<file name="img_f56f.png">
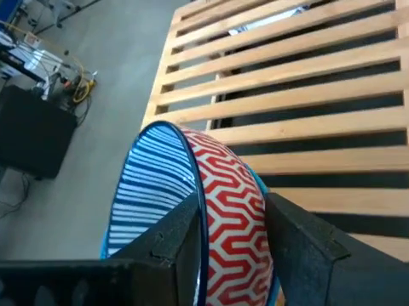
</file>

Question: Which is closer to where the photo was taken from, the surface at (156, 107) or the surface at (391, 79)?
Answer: The surface at (391, 79).

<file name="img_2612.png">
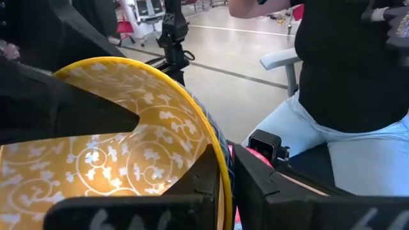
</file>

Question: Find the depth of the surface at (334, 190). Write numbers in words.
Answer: Thirty-one centimetres.

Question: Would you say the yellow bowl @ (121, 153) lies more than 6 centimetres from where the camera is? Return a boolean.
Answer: True

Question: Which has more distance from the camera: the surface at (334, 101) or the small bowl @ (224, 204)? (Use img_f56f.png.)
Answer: The surface at (334, 101).

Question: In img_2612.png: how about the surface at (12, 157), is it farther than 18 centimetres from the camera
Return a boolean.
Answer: False

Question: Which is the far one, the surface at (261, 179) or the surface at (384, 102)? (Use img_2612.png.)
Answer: The surface at (384, 102).

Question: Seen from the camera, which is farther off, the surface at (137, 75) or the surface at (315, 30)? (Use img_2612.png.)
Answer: The surface at (315, 30).

